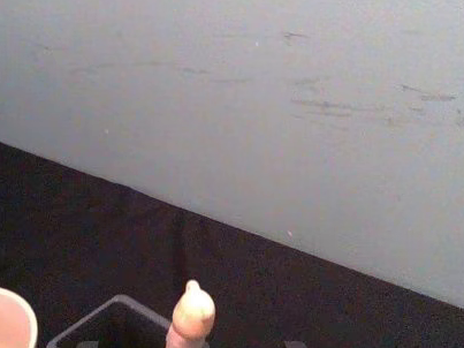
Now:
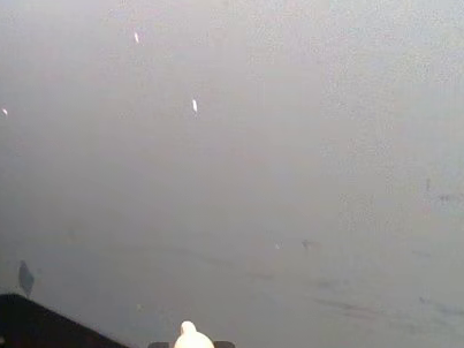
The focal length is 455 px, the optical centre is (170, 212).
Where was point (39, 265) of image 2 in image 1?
[1, 99]
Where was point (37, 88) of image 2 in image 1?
out of view
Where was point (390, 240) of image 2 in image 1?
[381, 21]
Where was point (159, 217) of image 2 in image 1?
[130, 24]
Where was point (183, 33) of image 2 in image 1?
out of view
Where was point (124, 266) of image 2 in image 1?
[92, 88]
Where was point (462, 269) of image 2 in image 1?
[452, 46]
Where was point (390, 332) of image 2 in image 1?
[367, 128]
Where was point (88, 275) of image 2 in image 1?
[53, 104]
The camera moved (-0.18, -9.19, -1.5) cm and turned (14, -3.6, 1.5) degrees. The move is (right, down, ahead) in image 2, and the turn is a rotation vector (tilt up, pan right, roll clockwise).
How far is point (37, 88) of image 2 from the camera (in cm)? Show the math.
In image 1: out of view, so can't triangulate
Depth ≈ 70.4 cm
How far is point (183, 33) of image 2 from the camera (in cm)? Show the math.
In image 1: out of view, so can't triangulate
Depth ≈ 48.5 cm
